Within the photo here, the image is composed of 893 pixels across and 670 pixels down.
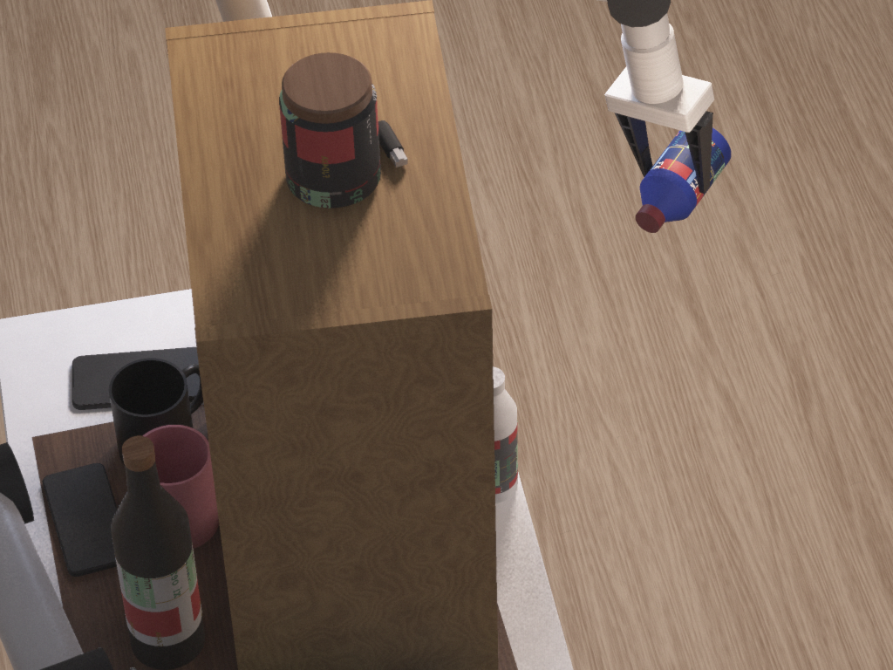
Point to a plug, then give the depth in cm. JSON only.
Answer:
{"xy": [391, 144], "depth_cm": 261.5}

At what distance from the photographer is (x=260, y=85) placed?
2.69m

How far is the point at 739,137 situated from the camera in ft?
14.31

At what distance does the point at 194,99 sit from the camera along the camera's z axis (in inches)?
105.48

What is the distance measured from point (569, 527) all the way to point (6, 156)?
1104mm

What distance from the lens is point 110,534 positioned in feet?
9.97

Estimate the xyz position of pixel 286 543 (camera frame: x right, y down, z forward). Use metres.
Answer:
(-0.148, 0.194, 2.688)

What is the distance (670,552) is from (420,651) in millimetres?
1043

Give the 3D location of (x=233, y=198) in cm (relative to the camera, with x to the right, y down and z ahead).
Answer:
(-19.0, -12.2, 259.0)

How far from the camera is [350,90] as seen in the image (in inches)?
98.75

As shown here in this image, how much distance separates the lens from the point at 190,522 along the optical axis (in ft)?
9.85

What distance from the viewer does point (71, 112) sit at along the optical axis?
4.43 m

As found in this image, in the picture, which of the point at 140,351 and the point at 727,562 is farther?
the point at 727,562

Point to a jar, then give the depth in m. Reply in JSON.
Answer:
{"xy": [330, 130], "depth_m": 2.503}

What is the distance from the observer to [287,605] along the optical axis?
275.6 cm

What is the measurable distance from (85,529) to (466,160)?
1439 mm

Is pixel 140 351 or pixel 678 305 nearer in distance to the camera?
pixel 140 351

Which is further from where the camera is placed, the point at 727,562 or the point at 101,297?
the point at 101,297

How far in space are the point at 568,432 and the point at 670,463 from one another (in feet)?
0.49
